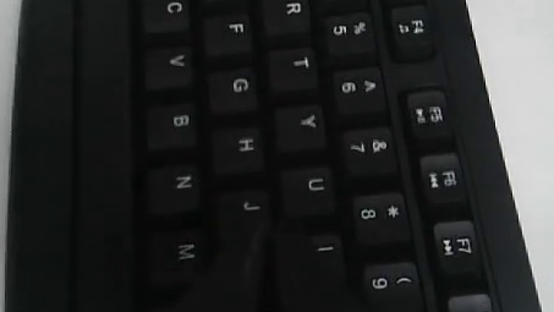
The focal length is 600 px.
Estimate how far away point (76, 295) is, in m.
0.161
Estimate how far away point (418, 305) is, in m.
0.155
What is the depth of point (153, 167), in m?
0.171
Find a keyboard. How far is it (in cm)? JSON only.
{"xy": [237, 44], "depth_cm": 18.3}
